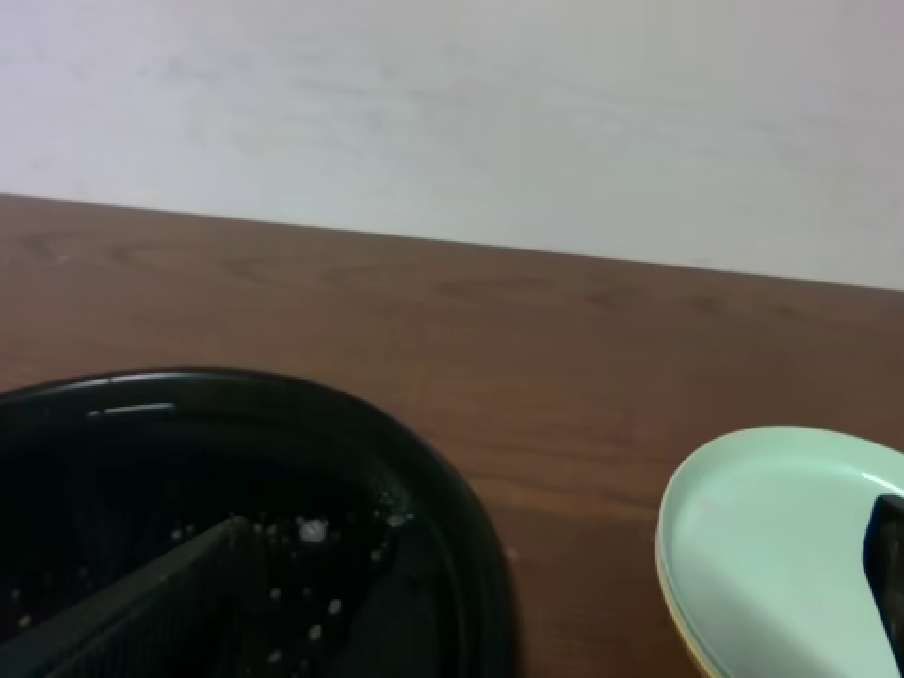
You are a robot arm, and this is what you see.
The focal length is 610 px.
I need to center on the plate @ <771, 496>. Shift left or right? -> My answer: right.
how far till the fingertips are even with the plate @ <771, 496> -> 19.6 cm forward.
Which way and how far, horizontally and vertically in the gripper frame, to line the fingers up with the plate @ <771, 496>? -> Move 12.2 cm right and 14.7 cm down.
